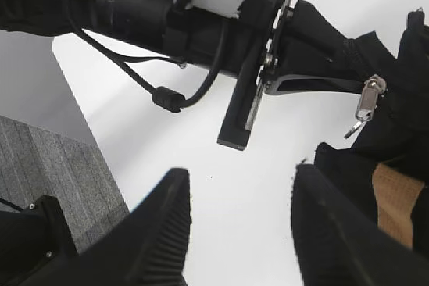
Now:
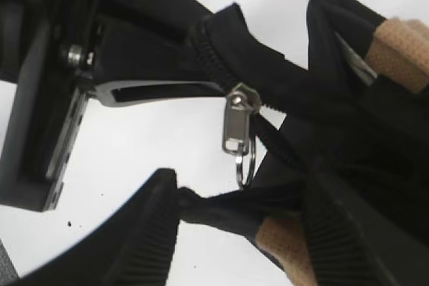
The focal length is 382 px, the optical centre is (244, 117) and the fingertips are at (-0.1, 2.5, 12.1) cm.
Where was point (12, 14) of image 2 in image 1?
[244, 34]
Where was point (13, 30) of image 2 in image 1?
[242, 43]
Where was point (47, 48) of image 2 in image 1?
[258, 54]
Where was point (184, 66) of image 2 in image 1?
[335, 66]
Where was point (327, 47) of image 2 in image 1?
[419, 60]
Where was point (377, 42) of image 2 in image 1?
out of view
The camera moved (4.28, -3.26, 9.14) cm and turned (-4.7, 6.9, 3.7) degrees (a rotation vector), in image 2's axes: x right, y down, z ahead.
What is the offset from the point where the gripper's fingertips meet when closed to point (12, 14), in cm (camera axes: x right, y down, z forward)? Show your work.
Same point in image 1: (244, 34)
Lens distortion: small
Corrected for the turn = (244, 34) rotated by (4.7, -6.9, -3.7) degrees = (191, 1)
Shift in x = 191 - 12 = 179 px
Pixels from centre = 191 - 244 = -53 px
Depth = (focal length × move right - pixels from centre × move ahead) / shift = (382 × 4.28 - (-53) × 9.14) / 179 = (1634.96 - (-484.42)) / 179 = 2119.38 / 179 = 11.8 cm
Right of the camera = (x - centre x) × depth / focal length = (12 - 244) × 11.8 / 382 = -7.2 cm
Down from the camera = (y - centre y) × depth / focal length = (14 - 117) × 11.8 / 382 = -3.2 cm
From the fingertips = (right, down, depth) - fingertips = (-7.2, -3.2, 11.8) - (-0.1, 2.5, 12.1) = (-7.1, -5.7, -0.3) cm
Would closing now pinch that exact spot? no
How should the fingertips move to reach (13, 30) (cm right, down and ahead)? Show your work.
Same point in image 1: (242, 43)
Lens distortion: small
Corrected for the turn = (242, 43) rotated by (4.7, -6.9, -3.7) degrees = (189, 11)
Shift in x = 189 - 13 = 176 px
Pixels from centre = 189 - 244 = -55 px
Depth = (focal length × move right - pixels from centre × move ahead) / shift = (382 × 4.28 - (-55) × 9.14) / 176 = (1634.96 - (-502.7)) / 176 = 2137.66 / 176 = 12.1 cm
Right of the camera = (x - centre x) × depth / focal length = (13 - 244) × 12.1 / 382 = -7.3 cm
Down from the camera = (y - centre y) × depth / focal length = (30 - 117) × 12.1 / 382 = -2.8 cm
From the fingertips = (right, down, depth) - fingertips = (-7.3, -2.8, 12.1) - (-0.1, 2.5, 12.1) = (-7.2, -5.3, 0.0) cm
Would closing now pinch that exact spot? no
